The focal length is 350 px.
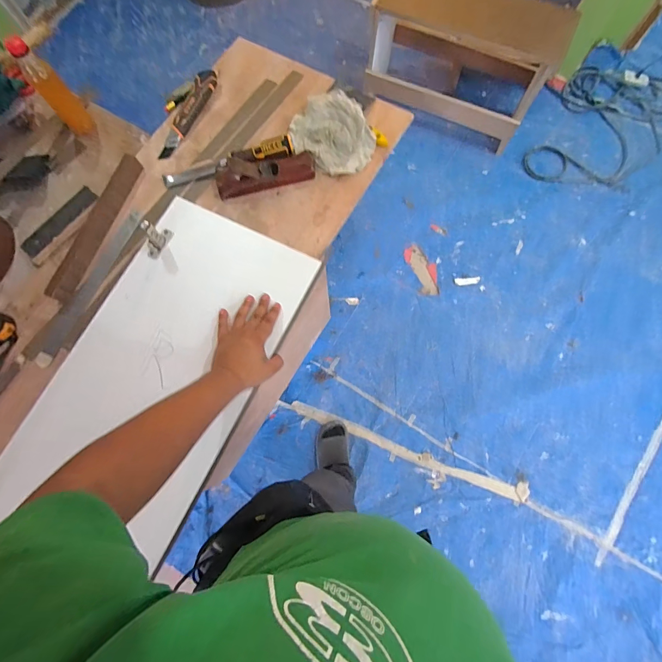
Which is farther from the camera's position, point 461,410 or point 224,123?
point 461,410

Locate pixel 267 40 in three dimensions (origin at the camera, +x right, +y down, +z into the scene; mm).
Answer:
(-320, -1466, 1770)

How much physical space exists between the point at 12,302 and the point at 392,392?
1.113m

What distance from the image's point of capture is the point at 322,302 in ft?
3.377

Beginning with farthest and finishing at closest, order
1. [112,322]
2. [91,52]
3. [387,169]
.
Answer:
1. [91,52]
2. [387,169]
3. [112,322]

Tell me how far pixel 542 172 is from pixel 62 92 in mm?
1737

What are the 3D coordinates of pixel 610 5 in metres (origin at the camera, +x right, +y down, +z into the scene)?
(1.154, -1.342, 1.447)

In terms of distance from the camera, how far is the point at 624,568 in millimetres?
1147

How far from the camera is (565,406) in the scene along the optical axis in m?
1.298

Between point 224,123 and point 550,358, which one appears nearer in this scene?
point 224,123

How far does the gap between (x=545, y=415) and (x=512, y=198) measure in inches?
36.58

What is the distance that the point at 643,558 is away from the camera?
1.162m

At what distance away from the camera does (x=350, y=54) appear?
5.781 ft

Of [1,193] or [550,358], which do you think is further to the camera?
[550,358]

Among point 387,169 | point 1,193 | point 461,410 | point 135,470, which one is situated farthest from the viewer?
point 387,169

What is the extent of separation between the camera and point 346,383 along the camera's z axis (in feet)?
4.425

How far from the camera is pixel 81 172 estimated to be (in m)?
0.745

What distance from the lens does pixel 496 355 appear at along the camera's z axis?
1.370 metres

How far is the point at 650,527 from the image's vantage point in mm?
1186

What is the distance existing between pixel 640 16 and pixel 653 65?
0.921ft

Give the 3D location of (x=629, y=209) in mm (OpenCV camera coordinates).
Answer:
(1261, -514, 1481)

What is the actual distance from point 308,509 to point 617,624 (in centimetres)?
130.6

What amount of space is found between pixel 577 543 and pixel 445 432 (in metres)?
0.542
